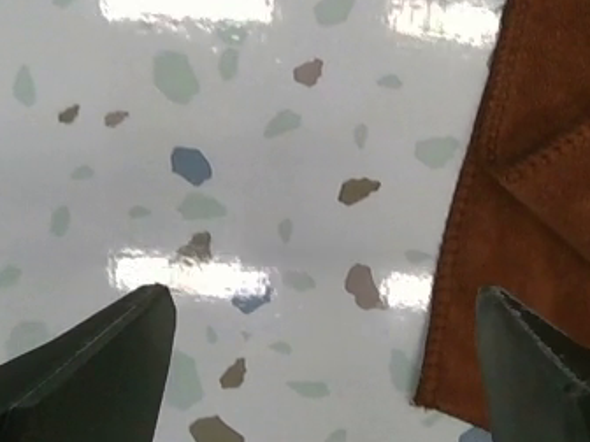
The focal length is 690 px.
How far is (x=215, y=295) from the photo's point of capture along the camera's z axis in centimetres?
25.4

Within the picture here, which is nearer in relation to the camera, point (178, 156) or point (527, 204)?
point (527, 204)

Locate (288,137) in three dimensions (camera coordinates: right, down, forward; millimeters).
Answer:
(-2, -30, 242)

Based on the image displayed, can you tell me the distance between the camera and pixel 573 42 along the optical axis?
0.223 m

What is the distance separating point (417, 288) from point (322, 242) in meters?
0.038

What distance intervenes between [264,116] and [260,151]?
12 millimetres

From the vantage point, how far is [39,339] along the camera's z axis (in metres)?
0.263

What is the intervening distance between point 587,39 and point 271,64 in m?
0.109

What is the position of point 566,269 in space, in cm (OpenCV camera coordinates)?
(9.7, 1.7, 23.7)

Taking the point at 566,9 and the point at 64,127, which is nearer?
the point at 566,9

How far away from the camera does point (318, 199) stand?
9.63 inches

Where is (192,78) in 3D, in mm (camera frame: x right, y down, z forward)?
(-36, -50, 242)

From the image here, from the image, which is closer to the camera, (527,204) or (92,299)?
(527,204)

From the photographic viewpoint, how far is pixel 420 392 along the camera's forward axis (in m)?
0.250

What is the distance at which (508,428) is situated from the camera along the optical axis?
11.8 cm

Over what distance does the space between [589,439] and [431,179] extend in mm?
167

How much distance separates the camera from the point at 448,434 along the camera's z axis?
0.255m

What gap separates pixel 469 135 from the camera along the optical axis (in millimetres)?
236

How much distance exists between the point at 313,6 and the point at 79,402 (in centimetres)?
16.9

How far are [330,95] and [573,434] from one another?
0.563 feet

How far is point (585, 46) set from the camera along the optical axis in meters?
0.222
